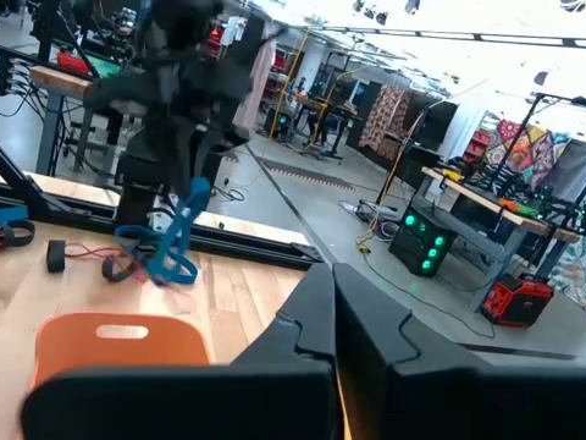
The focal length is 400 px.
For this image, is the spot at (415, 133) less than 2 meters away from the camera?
no

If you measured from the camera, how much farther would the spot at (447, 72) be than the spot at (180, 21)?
approximately 4.81 meters

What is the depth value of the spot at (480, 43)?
approximately 4.90 meters

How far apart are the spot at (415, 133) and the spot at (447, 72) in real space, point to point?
approximately 1.65 meters

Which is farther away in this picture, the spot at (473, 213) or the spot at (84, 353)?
the spot at (473, 213)

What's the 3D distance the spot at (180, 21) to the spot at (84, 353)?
approximately 0.33 meters

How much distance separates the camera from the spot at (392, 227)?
approximately 4.22 meters

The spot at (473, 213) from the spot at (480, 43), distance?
approximately 2.63 meters

